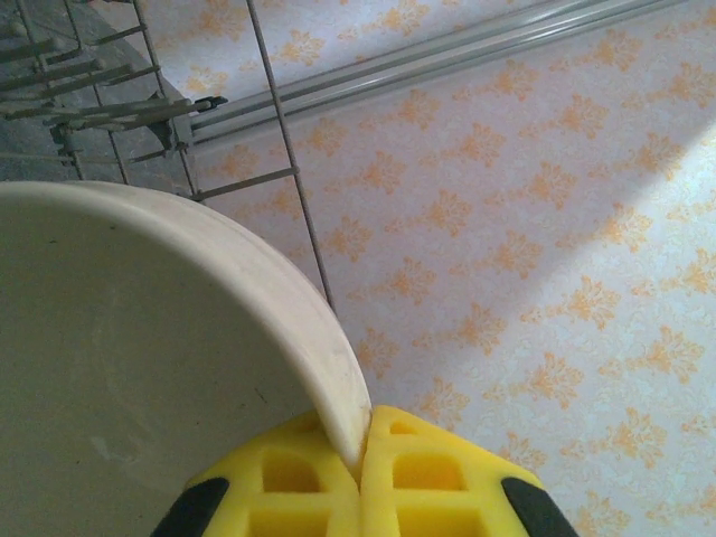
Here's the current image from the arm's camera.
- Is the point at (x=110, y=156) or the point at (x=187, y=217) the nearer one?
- the point at (x=187, y=217)
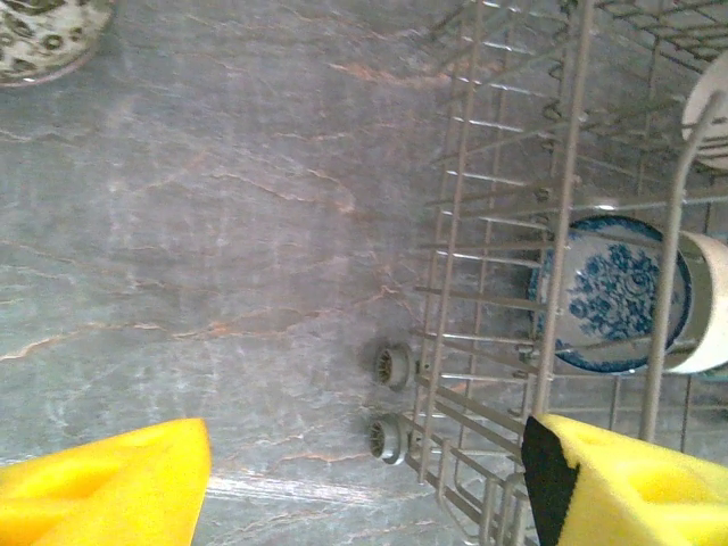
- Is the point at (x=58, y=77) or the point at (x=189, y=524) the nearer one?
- the point at (x=189, y=524)
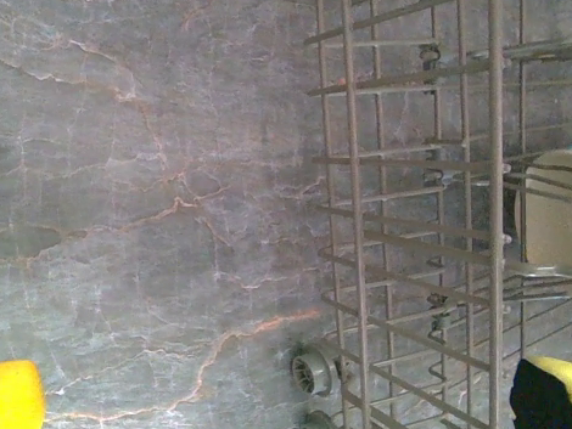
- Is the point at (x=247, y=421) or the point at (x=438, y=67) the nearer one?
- the point at (x=247, y=421)
